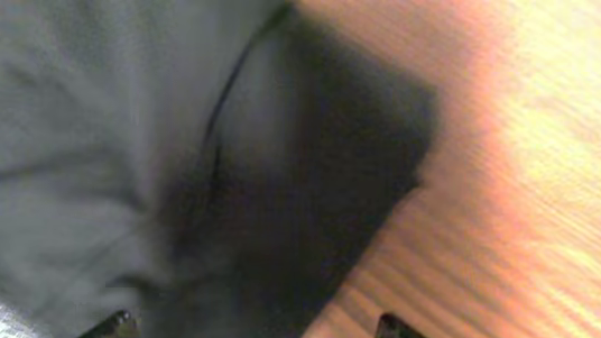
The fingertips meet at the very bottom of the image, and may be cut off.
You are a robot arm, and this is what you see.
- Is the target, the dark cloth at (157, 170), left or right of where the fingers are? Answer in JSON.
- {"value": "left"}
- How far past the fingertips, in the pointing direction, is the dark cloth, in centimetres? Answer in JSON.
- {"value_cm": 9.0}
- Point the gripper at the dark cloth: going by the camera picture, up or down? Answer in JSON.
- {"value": "up"}
